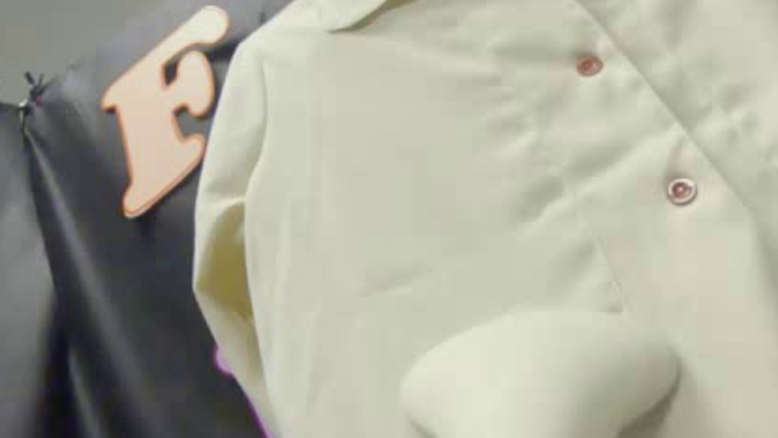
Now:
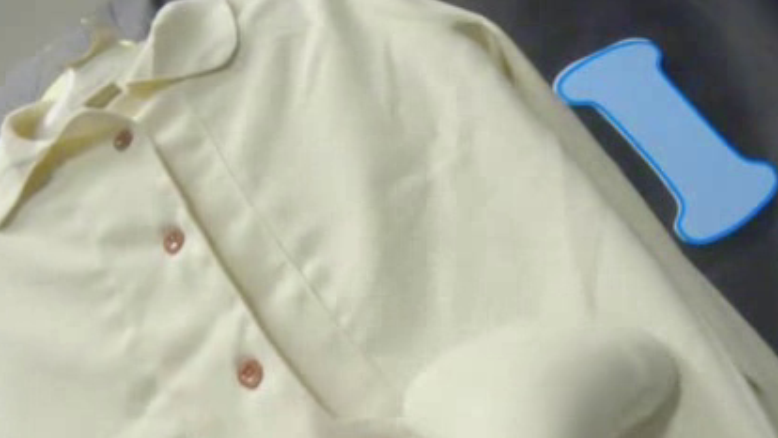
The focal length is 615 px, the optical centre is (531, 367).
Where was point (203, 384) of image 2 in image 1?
[623, 194]
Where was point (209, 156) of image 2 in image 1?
[619, 6]
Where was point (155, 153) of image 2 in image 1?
out of view
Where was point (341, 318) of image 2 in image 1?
[772, 160]
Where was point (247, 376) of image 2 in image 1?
[677, 194]
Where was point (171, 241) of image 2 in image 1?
[587, 65]
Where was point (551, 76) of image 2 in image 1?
out of view
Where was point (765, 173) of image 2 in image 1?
out of view
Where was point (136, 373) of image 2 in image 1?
[535, 174]
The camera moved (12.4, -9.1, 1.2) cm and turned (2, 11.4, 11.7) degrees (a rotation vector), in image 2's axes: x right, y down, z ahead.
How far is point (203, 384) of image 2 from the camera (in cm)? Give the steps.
Match in image 1: (623, 194)
Lens distortion: too large to triangulate
Depth by eye ~ 26.0 cm
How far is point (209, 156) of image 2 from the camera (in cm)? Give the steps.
Match in image 1: (619, 6)
Lens distortion: too large to triangulate
Depth by eye ~ 29.1 cm
